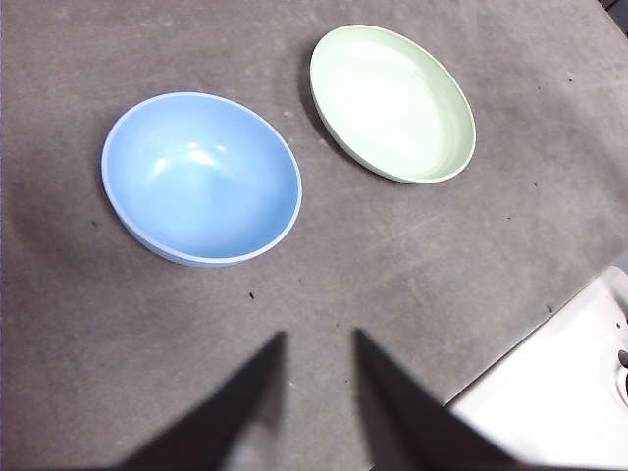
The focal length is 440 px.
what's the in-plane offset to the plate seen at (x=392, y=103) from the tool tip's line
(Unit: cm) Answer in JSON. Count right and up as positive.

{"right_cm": 7.7, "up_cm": 3.6}

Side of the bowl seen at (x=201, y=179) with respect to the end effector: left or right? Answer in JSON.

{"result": "left"}

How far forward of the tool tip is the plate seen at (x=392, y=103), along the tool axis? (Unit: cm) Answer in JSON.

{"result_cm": 40.9}

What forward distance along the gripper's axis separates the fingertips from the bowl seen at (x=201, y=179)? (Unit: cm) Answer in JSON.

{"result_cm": 24.3}

